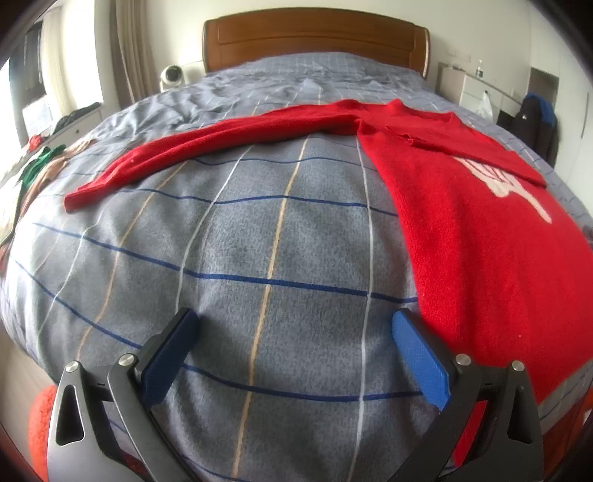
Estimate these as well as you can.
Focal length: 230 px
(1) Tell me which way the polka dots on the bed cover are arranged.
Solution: It has crossing lines, not polka dots.
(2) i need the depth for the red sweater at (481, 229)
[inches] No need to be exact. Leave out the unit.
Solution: 4
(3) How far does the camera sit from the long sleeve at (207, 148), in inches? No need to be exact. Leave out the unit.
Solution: 7
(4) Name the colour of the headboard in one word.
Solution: Brown
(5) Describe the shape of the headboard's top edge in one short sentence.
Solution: The top edge of the headboard is gently curved, arching up in the middle.
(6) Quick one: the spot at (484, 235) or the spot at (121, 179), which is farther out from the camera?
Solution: spot at (121, 179)
